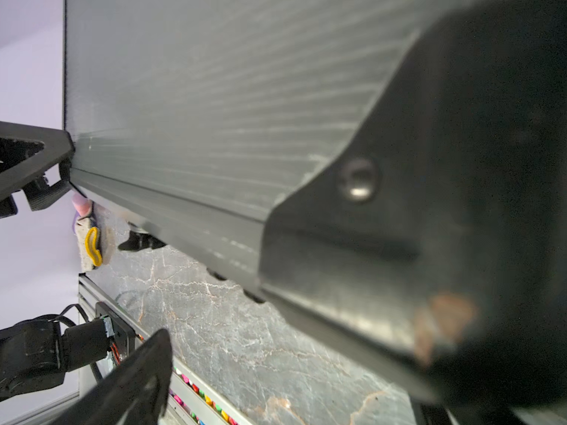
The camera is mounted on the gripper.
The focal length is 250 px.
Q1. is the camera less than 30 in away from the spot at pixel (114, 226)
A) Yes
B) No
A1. A

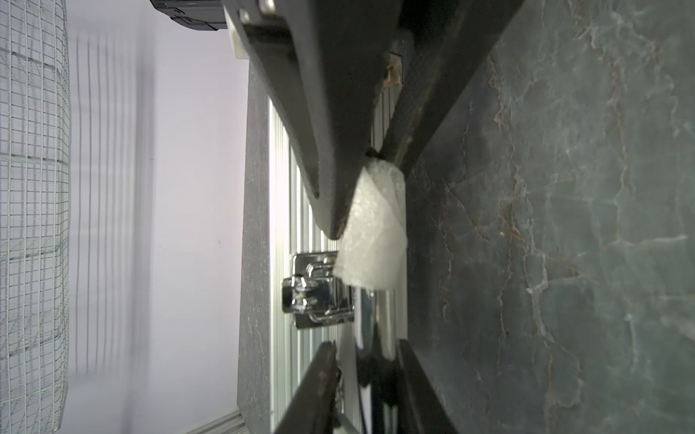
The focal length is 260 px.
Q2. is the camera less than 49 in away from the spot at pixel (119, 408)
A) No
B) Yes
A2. B

